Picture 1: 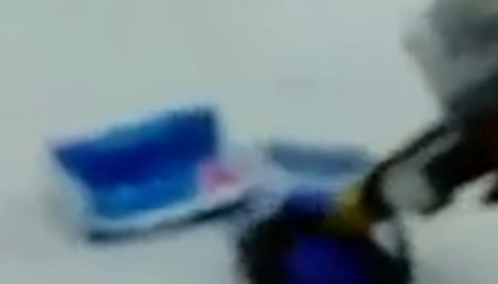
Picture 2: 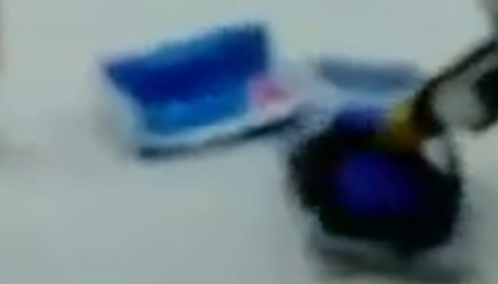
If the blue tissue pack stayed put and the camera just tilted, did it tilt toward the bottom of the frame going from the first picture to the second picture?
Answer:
yes
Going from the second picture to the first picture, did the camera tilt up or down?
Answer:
up
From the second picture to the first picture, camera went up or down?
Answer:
up
